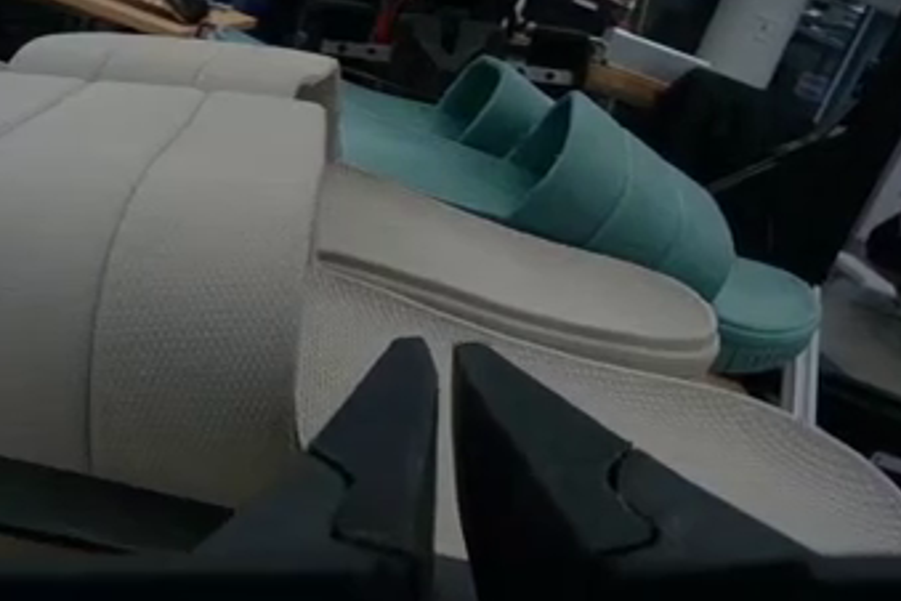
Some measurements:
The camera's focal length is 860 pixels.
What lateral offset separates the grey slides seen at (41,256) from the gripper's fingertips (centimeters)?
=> 5.1 to the left
